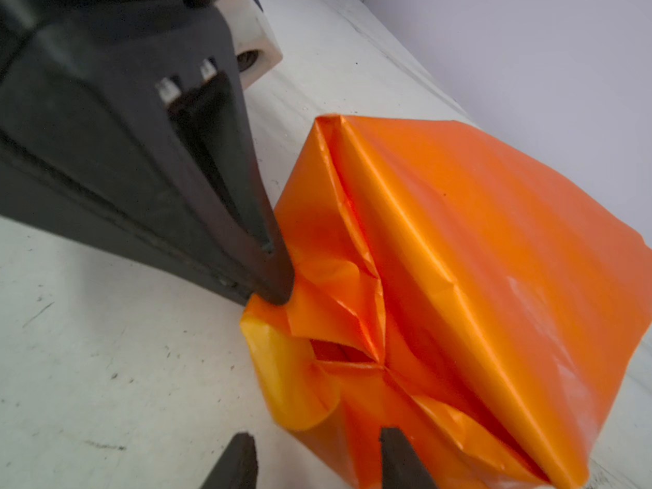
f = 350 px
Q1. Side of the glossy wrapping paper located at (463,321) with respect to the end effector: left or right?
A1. Right.

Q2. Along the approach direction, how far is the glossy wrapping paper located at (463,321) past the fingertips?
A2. 14 mm.

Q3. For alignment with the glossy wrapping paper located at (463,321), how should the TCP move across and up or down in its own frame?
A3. Right by 40 mm; up by 30 mm.

